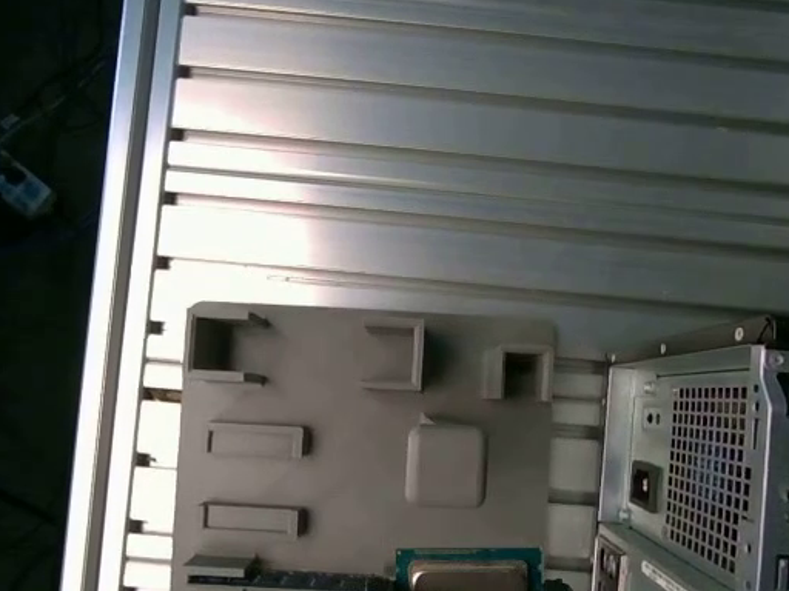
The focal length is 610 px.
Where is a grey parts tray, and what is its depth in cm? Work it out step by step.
Position in the image: (350, 436)
Opposite edges: (179, 478), (545, 495)
Size in the image = √((545 - 179)² + (495 - 478)²) = 366 px
True size ≈ 21.6 cm
Depth = focal length × true size / size in the image = 610 × 21.6 / 366 = 36.0 cm
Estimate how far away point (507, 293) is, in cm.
37.1
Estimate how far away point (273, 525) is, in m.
0.35
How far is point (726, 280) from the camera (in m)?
0.37
